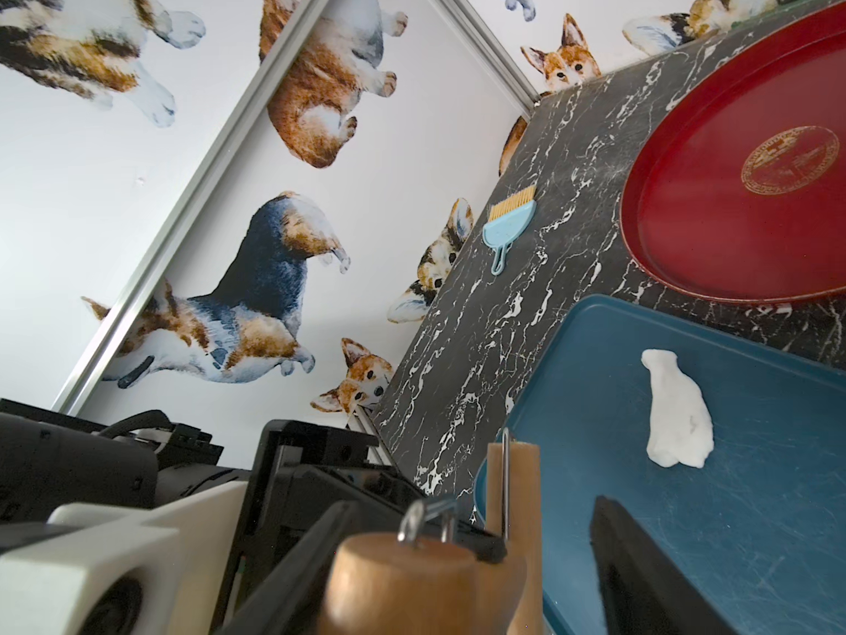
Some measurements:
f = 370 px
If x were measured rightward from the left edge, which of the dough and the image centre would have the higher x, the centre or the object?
the object
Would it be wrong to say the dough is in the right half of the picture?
no
